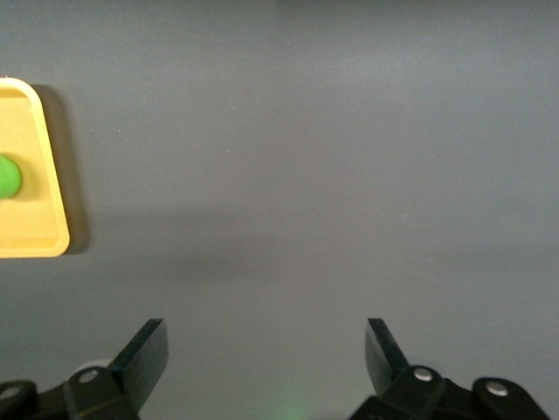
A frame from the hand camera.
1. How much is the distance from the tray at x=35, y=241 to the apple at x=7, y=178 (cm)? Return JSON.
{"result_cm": 10.9}
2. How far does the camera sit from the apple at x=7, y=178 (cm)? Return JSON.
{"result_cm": 48.6}
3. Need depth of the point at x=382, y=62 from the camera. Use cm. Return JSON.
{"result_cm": 47.0}
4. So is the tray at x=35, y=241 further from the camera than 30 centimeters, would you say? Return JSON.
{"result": true}
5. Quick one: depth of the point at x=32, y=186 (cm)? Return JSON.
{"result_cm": 52.2}
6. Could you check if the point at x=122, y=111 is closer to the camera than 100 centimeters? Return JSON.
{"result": true}
